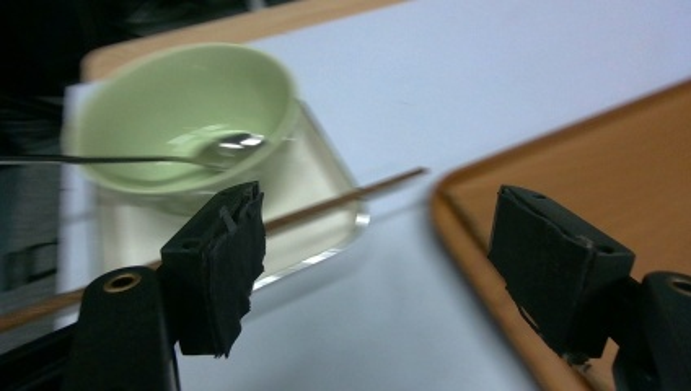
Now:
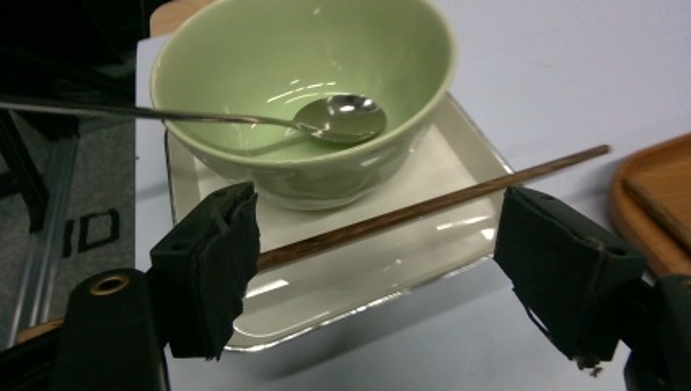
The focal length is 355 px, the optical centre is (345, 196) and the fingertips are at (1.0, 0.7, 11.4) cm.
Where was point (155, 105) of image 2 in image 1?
[80, 151]
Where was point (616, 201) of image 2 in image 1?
[435, 211]
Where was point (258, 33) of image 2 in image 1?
[159, 89]
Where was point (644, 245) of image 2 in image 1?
[454, 247]
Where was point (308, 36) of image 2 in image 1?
[199, 89]
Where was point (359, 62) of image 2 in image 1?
[239, 107]
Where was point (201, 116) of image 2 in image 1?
[118, 158]
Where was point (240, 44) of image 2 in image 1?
[145, 99]
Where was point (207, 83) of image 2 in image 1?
[123, 132]
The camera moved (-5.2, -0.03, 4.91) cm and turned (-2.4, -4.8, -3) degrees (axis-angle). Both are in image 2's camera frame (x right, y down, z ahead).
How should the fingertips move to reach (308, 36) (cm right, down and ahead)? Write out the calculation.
Match in image 1: (199, 89)
Lens distortion: small
Corrected for the turn = (199, 89) rotated by (2.4, 4.8, 3) degrees = (237, 69)
Disparity in x = 237 - 308 = -71 px
Pixels from centre = 237 - 345 = -108 px
Depth = (focal length * move right - pixels from centre * move ahead) / disparity = (355 * (-5.2) - (-108) * 4.91) / (-71) = (-1846 - (-530.28)) / (-71) = -1315.72 / (-71) = 18.5 cm
Right of the camera = (x - centre x) * depth / focal length = (308 - 345) * 18.5 / 355 = -1.9 cm
Down from the camera = (y - centre y) * depth / focal length = (36 - 196) * 18.5 / 355 = -8.3 cm
Offset = (right, down, depth) - fingertips = (-1.9, -8.3, 18.5) - (1.0, 0.7, 11.4) = (-2.9, -9.0, 7.1) cm
If I closed now, would that point be between the fingertips? no
